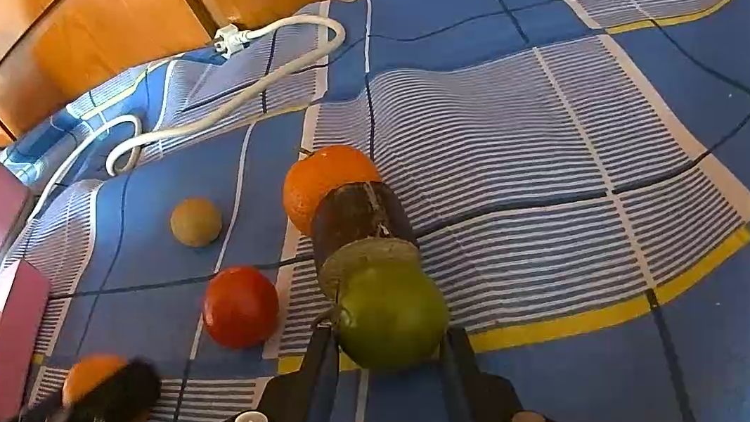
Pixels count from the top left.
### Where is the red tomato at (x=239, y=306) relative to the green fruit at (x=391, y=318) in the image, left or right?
left

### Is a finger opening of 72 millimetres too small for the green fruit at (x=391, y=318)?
nope

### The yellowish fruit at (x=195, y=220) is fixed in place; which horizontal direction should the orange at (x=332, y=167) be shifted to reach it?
left

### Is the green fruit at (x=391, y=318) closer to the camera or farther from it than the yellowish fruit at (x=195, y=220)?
closer

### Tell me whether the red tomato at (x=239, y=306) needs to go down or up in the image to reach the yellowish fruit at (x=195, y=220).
up

